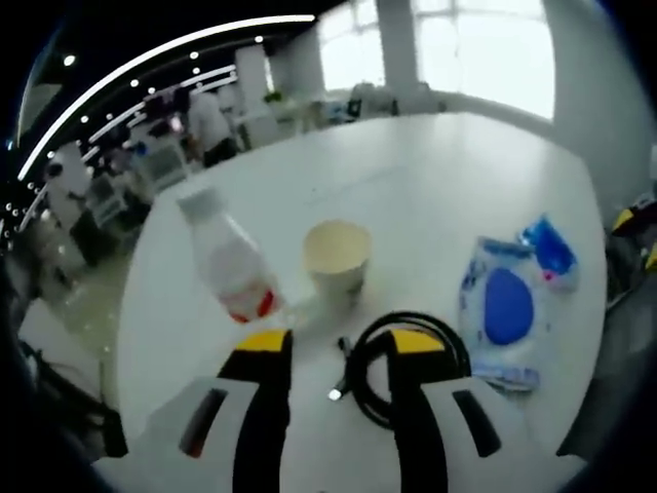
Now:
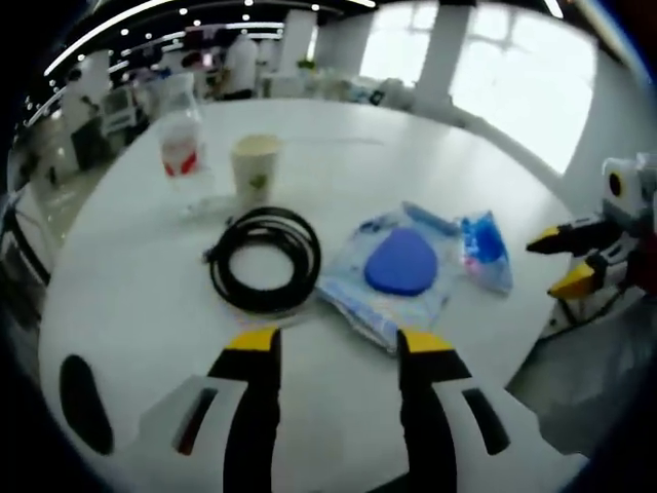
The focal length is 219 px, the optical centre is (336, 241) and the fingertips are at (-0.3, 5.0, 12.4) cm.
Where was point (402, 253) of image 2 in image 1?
[503, 296]
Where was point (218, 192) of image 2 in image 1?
[291, 301]
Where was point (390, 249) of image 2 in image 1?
[494, 297]
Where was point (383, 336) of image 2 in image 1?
[526, 382]
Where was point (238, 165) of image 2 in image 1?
[329, 282]
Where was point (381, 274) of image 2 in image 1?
[499, 328]
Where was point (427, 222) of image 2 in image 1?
[503, 251]
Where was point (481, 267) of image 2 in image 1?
[560, 278]
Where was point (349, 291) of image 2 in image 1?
[488, 360]
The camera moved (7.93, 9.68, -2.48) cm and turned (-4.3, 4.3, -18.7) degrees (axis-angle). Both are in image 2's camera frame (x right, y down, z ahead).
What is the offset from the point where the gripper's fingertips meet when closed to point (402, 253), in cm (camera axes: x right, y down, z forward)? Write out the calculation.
Same point in image 1: (503, 296)
Lens distortion: too large to triangulate
Estimated depth: about 23.7 cm
Right of the camera: about 7.4 cm
Down from the camera: about 1.3 cm
From the fingertips = (right, down, depth) - fingertips = (7.4, 1.3, 23.7) - (-0.3, 5.0, 12.4) = (7.7, -3.7, 11.3) cm
Between the fingers? no
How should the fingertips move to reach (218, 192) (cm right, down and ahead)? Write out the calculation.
Same point in image 1: (291, 301)
Lens distortion: too large to triangulate
Estimated depth: about 27.4 cm
Right of the camera: about -16.9 cm
Down from the camera: about -6.9 cm
From the fingertips = (right, down, depth) - fingertips = (-16.9, -6.9, 27.4) - (-0.3, 5.0, 12.4) = (-16.6, -11.9, 15.0) cm
Between the fingers? no
